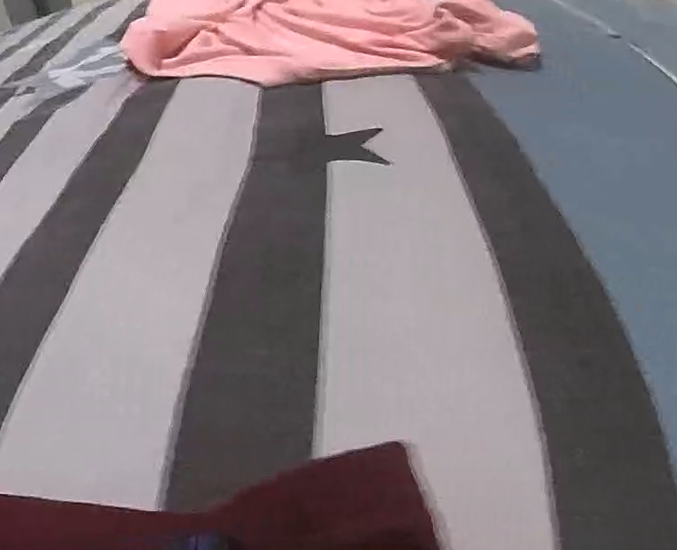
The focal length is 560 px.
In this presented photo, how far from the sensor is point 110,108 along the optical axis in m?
0.38

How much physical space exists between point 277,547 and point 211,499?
0.02 meters

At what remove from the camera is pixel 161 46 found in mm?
429

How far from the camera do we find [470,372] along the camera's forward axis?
0.16 metres

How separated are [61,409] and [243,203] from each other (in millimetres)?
123

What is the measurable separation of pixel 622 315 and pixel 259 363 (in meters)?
0.13

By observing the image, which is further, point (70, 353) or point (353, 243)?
point (353, 243)

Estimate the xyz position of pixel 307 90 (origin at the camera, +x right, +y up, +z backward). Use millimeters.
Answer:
(-15, 122, -356)

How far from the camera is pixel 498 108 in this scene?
329 mm

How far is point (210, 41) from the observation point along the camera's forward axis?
17.50 inches

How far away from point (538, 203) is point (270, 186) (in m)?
0.12

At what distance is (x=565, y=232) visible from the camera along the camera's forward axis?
0.22 m

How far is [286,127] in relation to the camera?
1.012 feet

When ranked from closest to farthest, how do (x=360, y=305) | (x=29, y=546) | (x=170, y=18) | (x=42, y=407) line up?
(x=29, y=546) → (x=42, y=407) → (x=360, y=305) → (x=170, y=18)

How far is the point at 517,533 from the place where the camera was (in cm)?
12.2

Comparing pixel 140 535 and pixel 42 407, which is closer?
pixel 140 535

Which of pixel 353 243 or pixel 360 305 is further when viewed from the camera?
pixel 353 243

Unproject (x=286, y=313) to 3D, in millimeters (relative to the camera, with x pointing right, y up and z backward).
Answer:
(-17, -13, -185)

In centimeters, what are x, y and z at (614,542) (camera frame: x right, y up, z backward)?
(7.4, -6.1, -11.8)

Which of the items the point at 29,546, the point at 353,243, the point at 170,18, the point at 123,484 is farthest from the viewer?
the point at 170,18

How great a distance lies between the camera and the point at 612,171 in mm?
270

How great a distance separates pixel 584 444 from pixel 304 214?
142 mm

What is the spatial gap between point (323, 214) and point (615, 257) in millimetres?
123
